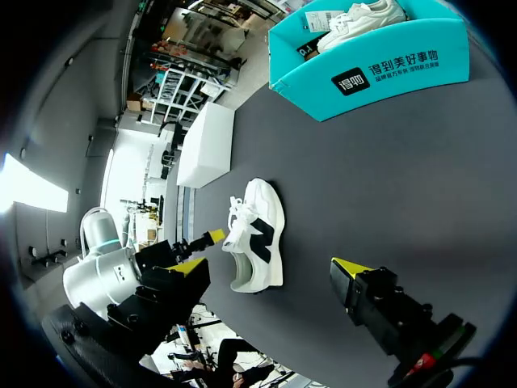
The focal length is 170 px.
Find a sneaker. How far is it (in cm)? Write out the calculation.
Pixel: (252, 242)
Endpoints: (228, 234), (279, 236)
Apparent size = √((279 - 228)² + (236 - 234)²) = 51 px
Physical size ≈ 12.0 cm
Depth = focal length · physical size / apparent size = 170 · 12.0 / 51 = 40.0 cm
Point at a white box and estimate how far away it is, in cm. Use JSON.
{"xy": [205, 158], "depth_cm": 58.2}
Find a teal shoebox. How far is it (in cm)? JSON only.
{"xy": [318, 85], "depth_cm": 23.8}
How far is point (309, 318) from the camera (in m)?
0.32
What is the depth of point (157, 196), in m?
3.44
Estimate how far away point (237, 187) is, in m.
0.60
